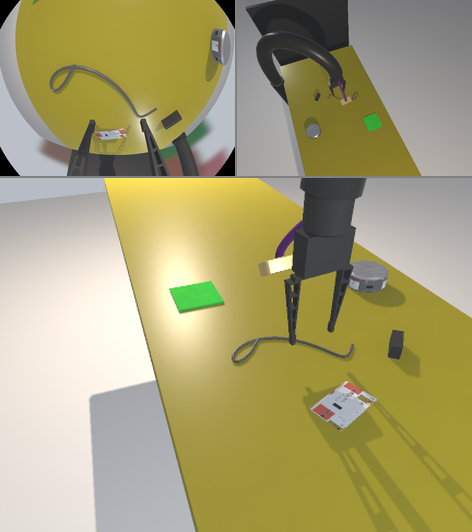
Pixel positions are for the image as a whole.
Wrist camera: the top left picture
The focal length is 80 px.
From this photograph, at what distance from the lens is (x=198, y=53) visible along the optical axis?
0.287 ft

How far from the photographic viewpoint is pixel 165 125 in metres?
0.156

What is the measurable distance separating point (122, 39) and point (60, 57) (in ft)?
0.296

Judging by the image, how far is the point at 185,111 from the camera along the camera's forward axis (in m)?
0.168

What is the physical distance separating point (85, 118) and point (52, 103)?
8.3 cm

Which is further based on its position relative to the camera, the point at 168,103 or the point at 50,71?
the point at 168,103

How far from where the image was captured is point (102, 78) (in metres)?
0.113

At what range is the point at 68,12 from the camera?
6.0 cm

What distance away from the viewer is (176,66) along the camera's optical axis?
104 mm

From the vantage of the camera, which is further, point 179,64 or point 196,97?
point 196,97

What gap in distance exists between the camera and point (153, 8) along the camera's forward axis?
0.062 m

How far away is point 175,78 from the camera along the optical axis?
11.5 centimetres

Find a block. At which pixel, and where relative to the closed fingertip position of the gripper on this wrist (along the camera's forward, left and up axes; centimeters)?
(171,119), offset (4.4, -12.6, -2.7)

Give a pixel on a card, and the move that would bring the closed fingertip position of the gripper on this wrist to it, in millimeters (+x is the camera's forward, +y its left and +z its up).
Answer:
(111,134), offset (86, 17, -78)

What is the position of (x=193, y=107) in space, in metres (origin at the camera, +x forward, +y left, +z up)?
(0.162, -0.221, -0.057)

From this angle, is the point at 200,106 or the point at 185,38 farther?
the point at 200,106

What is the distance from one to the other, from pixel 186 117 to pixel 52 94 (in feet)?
1.214

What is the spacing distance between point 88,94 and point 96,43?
0.079 meters

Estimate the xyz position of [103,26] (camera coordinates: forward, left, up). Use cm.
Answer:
(7.7, 1.7, 7.3)
